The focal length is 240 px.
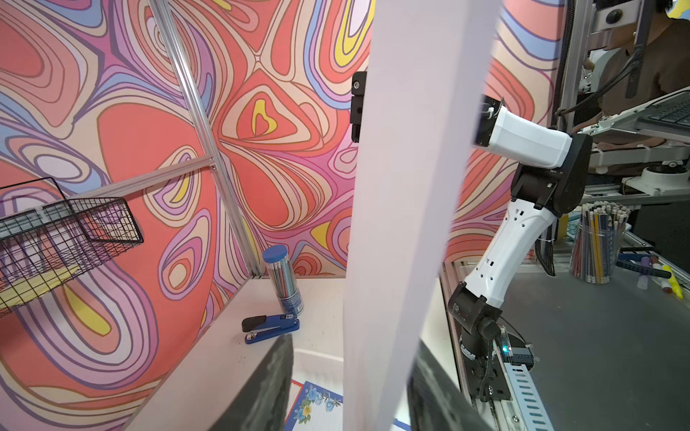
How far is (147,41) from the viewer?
2.188 ft

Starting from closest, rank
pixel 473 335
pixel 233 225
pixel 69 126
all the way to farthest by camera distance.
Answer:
pixel 473 335
pixel 69 126
pixel 233 225

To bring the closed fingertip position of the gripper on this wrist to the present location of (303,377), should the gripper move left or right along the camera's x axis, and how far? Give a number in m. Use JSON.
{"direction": "left", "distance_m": 0.096}

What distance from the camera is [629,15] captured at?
0.469m

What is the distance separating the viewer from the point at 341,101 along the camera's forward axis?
0.686 meters

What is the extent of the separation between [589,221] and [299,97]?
0.815m

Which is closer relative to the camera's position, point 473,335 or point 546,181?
point 546,181

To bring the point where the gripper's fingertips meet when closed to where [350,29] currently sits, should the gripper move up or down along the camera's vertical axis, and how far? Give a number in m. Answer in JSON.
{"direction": "up", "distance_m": 0.486}

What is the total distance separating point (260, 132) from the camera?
783mm

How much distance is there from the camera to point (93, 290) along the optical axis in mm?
540

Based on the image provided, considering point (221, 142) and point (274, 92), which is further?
point (221, 142)

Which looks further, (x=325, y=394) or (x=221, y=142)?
(x=221, y=142)

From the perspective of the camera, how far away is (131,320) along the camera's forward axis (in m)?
0.602

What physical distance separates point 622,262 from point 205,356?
115.0 cm

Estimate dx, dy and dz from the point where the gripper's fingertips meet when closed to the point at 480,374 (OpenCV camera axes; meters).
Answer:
(0.264, 0.250, 0.378)

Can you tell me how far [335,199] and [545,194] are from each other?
55.6cm

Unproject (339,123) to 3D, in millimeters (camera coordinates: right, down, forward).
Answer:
(-22, -245, 712)

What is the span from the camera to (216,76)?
0.742 meters

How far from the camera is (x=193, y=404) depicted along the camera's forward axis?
54.8 cm

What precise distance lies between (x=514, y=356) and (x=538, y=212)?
300mm

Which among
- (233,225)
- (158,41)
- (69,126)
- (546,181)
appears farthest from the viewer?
(233,225)

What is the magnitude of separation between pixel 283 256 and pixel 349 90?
1.556 feet

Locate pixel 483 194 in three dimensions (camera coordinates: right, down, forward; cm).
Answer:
(39.6, -4.6, 69.7)

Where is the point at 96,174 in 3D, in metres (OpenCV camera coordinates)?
(-0.574, -0.081, 0.550)

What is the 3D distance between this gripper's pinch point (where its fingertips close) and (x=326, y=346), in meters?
0.581

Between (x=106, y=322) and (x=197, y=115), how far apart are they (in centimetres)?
58.9

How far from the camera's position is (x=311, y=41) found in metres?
0.644
